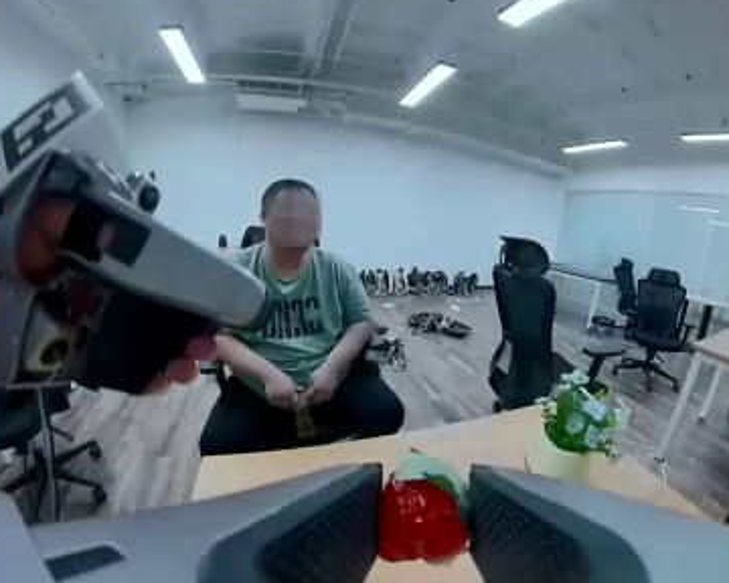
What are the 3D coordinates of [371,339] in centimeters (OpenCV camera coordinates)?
(2.5, 18.4, 118.2)

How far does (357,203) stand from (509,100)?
3.110 meters

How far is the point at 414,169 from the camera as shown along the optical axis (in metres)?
4.969

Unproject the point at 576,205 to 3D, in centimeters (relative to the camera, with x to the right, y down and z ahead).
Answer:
(399.7, -177.7, 493.0)

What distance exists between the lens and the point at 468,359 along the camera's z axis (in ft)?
8.709

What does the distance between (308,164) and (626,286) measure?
4.944m

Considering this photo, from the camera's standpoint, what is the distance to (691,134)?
7.266 ft

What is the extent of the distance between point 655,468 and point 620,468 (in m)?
1.439

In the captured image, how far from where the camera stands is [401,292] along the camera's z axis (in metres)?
5.139

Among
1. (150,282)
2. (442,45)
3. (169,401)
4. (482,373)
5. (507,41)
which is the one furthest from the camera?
(442,45)

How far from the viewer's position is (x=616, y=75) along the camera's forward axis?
274.5cm

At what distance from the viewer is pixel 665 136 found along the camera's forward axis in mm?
3121

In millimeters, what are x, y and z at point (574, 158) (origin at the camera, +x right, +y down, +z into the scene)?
(4130, -2851, 5088)

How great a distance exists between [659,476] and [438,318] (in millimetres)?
2750

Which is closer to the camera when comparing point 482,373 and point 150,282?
point 150,282

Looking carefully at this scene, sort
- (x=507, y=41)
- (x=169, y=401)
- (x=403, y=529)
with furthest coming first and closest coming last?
(x=507, y=41) > (x=169, y=401) > (x=403, y=529)

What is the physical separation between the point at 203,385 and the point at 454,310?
3.321 m

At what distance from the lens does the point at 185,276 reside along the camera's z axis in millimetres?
128

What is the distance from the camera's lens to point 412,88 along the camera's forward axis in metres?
3.298

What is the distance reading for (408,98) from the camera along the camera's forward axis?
355.1 centimetres

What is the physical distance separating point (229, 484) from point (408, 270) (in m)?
4.897

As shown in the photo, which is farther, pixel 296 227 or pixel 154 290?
pixel 296 227

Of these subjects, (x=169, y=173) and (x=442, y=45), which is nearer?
(x=442, y=45)
